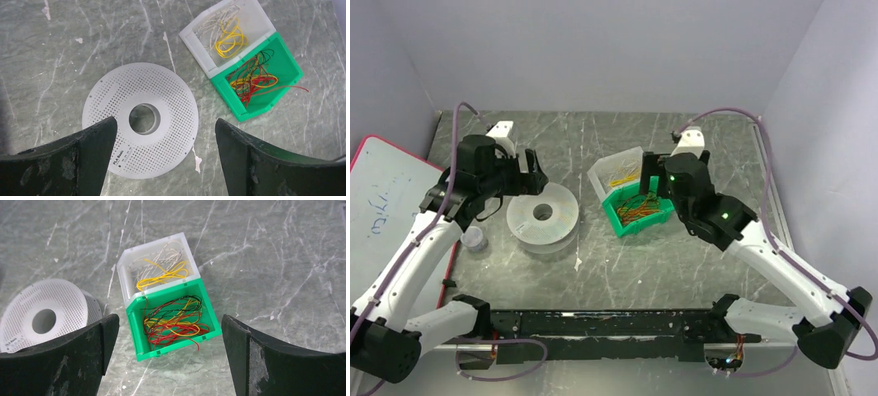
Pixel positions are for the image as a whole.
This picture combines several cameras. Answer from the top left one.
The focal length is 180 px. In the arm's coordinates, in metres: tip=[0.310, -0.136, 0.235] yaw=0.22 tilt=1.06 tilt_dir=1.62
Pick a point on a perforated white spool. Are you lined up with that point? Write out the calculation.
Perforated white spool: pixel (171, 94)
Spot straight below the gripper: (137, 122)
Offset right in the picture ≈ 0.051 m
Offset up in the picture ≈ 0.050 m
Picture right, in the arm's axes = (cos(yaw), sin(yaw)) = (cos(0.22), sin(0.22)) = (0.976, 0.218)
Picture up, in the arm's axes = (-sin(yaw), cos(yaw)) = (-0.218, 0.976)
Move = offset right × picture right + offset up × picture up = 0.051 × (0.976, 0.218) + 0.050 × (-0.218, 0.976) = (0.039, 0.060) m
Target = tip + move = (0.310, -0.136) + (0.039, 0.060) = (0.349, -0.076) m
Length of the move = √(0.039² + 0.060²) = 0.072 m
Lined up (within 0.02 m)? 0.072 ≥ 0.02, so no
